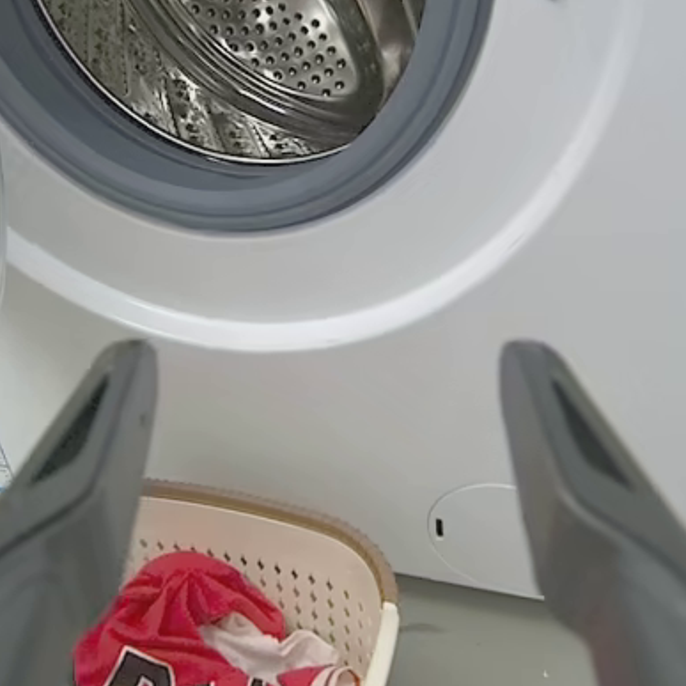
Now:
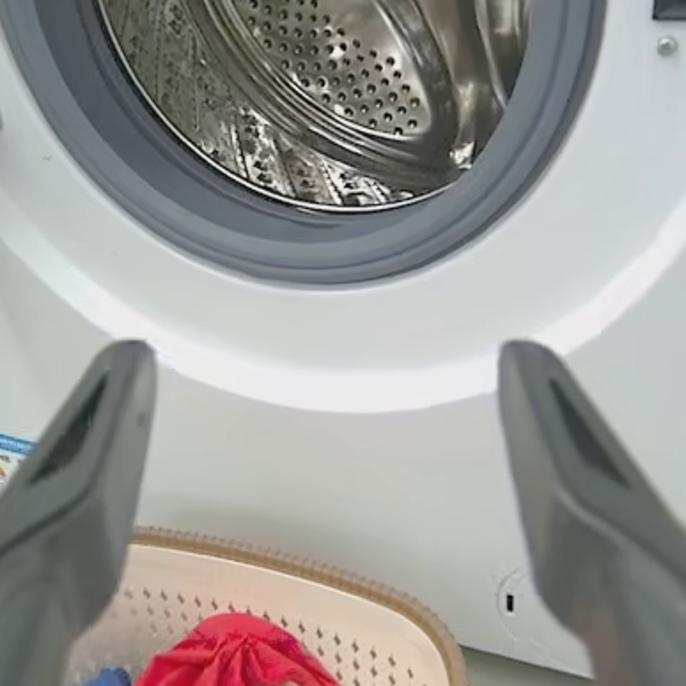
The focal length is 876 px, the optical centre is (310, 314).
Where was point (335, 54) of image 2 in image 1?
[262, 18]
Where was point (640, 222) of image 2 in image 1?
[539, 156]
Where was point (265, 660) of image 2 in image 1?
[210, 593]
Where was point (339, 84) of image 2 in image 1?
[267, 48]
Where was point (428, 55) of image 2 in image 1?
[351, 18]
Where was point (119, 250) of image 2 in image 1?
[53, 206]
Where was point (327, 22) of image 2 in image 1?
out of view
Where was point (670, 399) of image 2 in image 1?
[574, 322]
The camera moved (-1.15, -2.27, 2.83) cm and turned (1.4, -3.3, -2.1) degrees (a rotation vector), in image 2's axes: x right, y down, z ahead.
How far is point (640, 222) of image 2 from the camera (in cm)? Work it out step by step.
Match in image 1: (539, 156)
Lens distortion: small
Without the rotation = (539, 156) rotated by (-1.4, 3.3, 2.1) degrees = (598, 185)
Parallax in x = 598 - 640 = -42 px
Pixels from centre = 598 - 310 = 288 px
Depth = (focal length · move right - pixels from centre · move ahead) / parallax = (876 · (-1.15) - 288 · 2.83) / (-42) = (-1007.4 - 815.04) / (-42) = -1822.44 / (-42) = 43.4 cm
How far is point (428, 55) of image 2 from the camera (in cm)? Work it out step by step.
Match in image 1: (351, 18)
Lens distortion: small
Without the rotation = (351, 18) rotated by (-1.4, 3.3, 2.1) degrees = (412, 43)
Parallax in x = 412 - 428 = -16 px
Pixels from centre = 412 - 310 = 102 px
Depth = (focal length · move right - pixels from centre · move ahead) / parallax = (876 · (-1.15) - 102 · 2.83) / (-16) = (-1007.4 - 288.66) / (-16) = -1296.06 / (-16) = 81.0 cm
